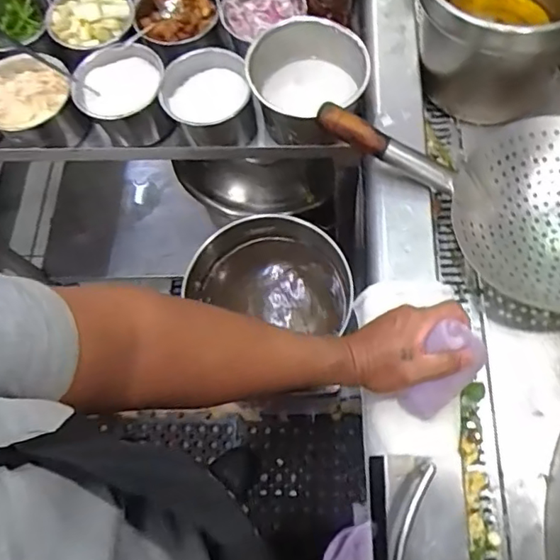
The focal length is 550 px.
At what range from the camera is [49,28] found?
0.783m

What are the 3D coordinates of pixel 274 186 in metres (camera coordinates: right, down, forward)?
(-0.009, -0.172, 1.006)

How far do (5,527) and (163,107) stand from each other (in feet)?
1.878

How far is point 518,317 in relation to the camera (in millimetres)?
648

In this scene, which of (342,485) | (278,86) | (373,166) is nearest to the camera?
(373,166)

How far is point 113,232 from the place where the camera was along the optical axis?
144.0 centimetres

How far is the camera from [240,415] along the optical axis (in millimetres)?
1357

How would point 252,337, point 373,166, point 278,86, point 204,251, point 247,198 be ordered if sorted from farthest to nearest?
point 247,198 → point 204,251 → point 278,86 → point 373,166 → point 252,337

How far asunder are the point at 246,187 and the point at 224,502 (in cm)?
72.4

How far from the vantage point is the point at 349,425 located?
133.2cm

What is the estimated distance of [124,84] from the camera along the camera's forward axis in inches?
29.33

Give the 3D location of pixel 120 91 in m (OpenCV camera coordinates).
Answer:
(-0.211, -0.253, 0.741)

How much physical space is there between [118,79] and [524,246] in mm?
578

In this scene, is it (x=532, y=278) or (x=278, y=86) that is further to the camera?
(x=278, y=86)

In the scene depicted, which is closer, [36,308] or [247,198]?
[36,308]

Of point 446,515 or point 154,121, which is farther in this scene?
point 154,121

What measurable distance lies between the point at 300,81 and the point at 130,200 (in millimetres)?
740

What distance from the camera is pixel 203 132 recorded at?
817mm

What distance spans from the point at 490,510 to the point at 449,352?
0.197m

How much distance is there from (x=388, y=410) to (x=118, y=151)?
1.634 ft

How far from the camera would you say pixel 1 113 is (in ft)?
2.498

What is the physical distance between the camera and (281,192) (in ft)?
3.301

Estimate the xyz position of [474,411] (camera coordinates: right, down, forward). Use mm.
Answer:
(222, 149, 622)
